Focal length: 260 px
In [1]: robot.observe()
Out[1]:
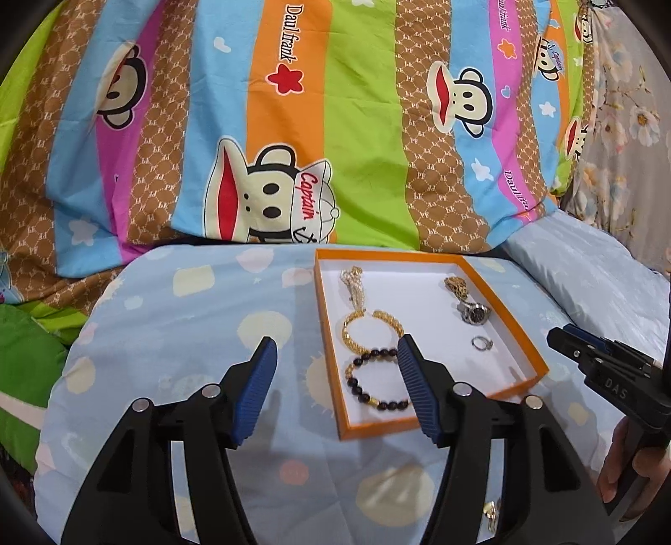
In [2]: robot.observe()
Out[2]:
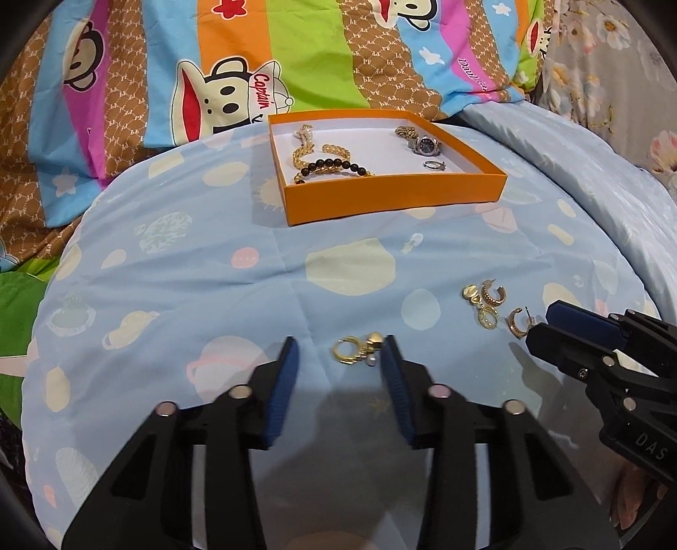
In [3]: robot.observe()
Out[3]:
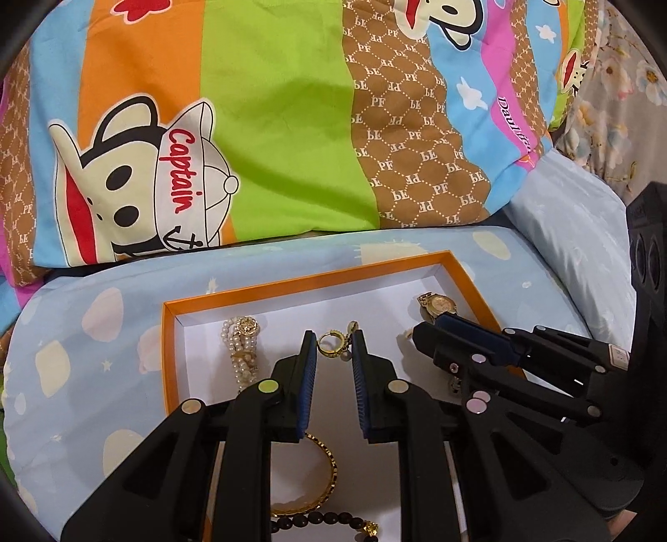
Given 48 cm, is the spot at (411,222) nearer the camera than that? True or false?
True
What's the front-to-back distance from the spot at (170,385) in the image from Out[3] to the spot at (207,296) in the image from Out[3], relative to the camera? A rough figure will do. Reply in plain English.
Roughly 3 cm farther from the camera.
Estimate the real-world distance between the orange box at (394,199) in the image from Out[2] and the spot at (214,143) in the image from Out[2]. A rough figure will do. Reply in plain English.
Estimated: 26 cm.
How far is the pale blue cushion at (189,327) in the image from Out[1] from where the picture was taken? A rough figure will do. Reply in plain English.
Looks like 21 cm.
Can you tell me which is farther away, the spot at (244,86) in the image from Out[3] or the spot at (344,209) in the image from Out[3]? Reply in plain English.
The spot at (344,209) in the image from Out[3] is further.
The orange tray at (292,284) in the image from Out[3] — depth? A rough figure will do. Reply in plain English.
I'd estimate 16 cm.
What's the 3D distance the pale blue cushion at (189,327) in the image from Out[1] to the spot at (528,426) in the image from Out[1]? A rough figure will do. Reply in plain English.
It comes to 25 cm.
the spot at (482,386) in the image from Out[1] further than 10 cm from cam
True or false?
True
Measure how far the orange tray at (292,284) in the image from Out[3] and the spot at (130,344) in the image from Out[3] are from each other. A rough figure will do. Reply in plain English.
About 13 cm, straight-line.
